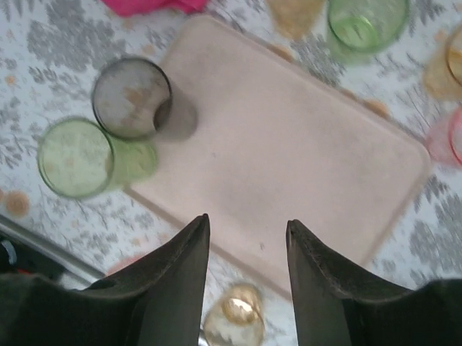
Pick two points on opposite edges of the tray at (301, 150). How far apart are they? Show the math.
Real size ≈ 26.4 cm
Edges: (215, 246), (318, 81)
Size in pixels = √((318 - 215)² + (246 - 81)²) = 195 px
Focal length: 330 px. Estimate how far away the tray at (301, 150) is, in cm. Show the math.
Depth = focal length · real size / size in pixels = 330 · 26.4 / 195 = 44.7 cm
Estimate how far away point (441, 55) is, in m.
0.354
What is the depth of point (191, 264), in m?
0.102
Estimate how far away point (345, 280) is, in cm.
7.9
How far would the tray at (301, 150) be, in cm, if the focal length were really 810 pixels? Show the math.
Depth = focal length · real size / size in pixels = 810 · 26.4 / 195 = 109.7 cm
